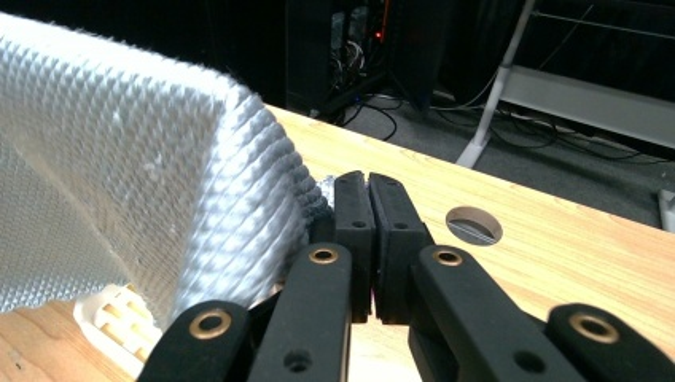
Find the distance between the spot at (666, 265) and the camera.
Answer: ~11.1 inches
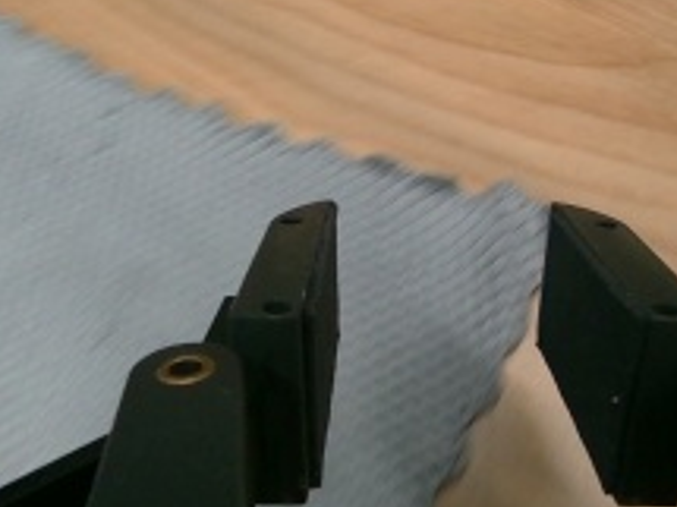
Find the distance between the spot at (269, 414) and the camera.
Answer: ~3.0 inches
